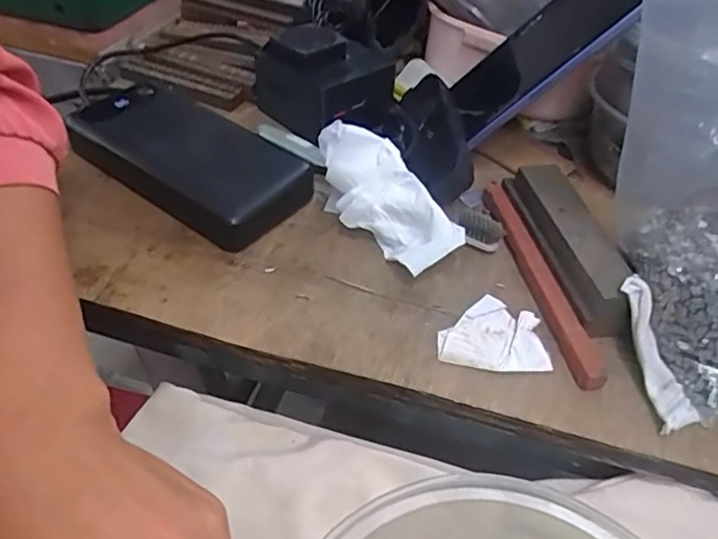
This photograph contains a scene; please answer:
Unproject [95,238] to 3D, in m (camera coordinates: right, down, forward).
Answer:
(-0.149, -0.017, 0.332)

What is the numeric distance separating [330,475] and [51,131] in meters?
0.21

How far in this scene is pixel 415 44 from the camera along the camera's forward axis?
498mm

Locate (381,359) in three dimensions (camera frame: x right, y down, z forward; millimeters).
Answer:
(11, 44, 286)

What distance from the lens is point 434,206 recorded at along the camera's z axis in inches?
12.67

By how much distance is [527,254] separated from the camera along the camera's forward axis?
0.34 metres

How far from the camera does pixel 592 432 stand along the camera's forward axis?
0.26 meters

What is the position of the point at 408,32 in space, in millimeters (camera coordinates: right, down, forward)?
(42, -199, 496)

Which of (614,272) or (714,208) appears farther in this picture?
(714,208)

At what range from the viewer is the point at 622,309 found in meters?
0.29

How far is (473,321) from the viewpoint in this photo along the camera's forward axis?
0.29m

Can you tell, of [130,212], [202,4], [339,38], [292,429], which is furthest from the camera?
[202,4]

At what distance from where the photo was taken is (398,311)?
311 mm

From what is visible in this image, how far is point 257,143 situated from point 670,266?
0.799 feet

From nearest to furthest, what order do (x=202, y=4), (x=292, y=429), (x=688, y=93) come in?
1. (x=292, y=429)
2. (x=688, y=93)
3. (x=202, y=4)

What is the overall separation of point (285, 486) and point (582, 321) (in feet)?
0.54

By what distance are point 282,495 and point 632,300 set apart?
0.19 m

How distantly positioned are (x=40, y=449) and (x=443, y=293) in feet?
0.67

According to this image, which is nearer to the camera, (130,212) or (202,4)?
(130,212)

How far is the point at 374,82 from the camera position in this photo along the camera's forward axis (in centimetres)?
40.3

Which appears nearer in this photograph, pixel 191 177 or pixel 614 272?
pixel 614 272

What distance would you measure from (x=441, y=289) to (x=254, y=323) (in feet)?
0.34

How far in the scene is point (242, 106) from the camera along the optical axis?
1.470ft
